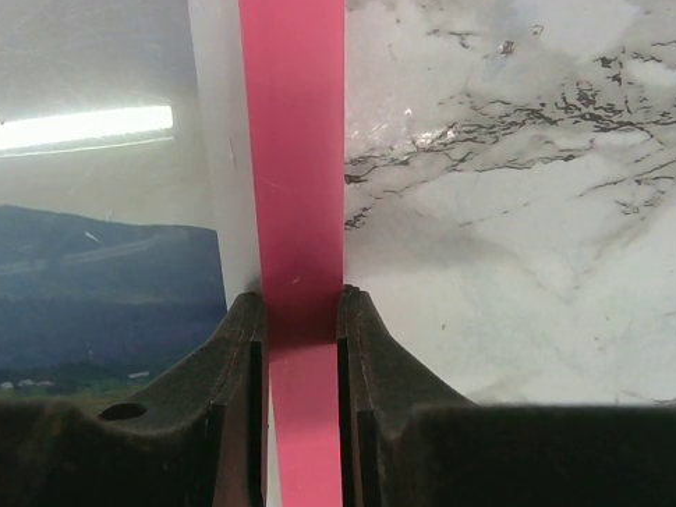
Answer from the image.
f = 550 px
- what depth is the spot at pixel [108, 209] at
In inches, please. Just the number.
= 5.4
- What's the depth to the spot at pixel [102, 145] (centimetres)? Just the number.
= 13.0
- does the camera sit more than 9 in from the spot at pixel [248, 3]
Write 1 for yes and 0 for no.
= 0
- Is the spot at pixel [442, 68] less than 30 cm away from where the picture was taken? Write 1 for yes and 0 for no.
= 1
